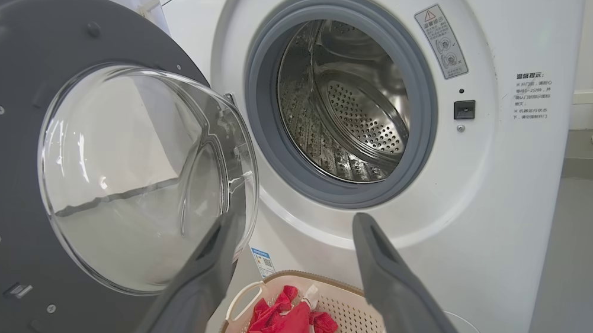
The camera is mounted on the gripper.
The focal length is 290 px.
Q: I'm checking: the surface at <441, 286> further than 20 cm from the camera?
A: yes
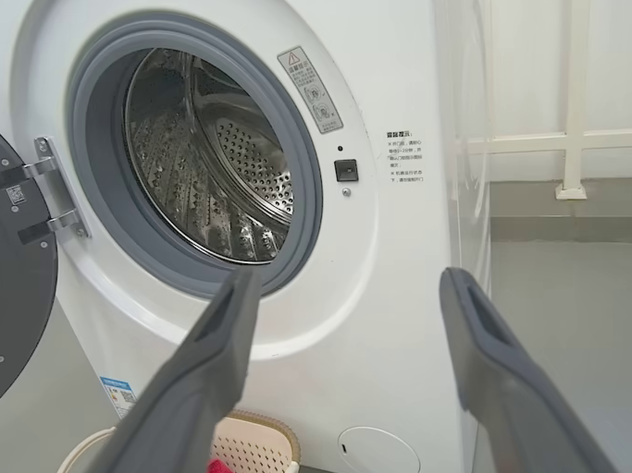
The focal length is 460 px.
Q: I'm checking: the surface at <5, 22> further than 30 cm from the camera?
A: yes
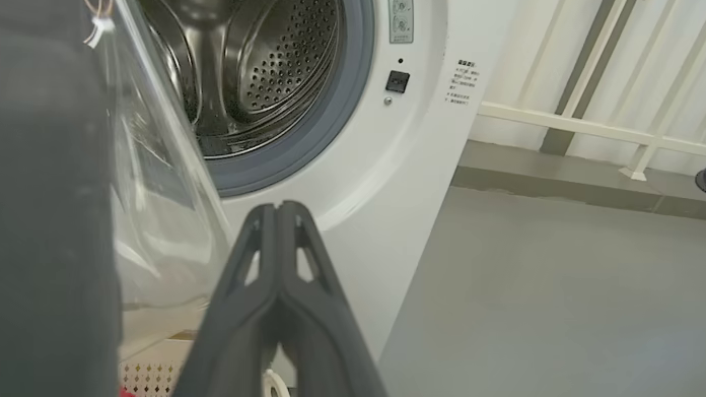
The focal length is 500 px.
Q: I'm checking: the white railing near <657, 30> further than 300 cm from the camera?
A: no
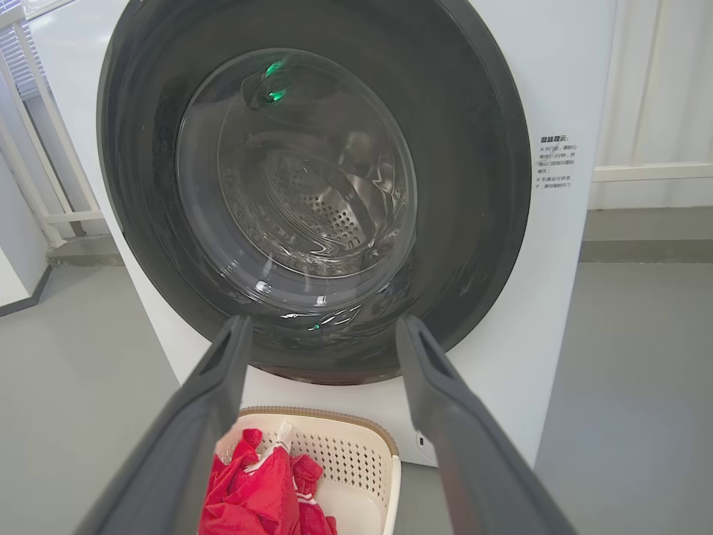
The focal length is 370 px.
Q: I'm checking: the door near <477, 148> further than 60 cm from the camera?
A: no
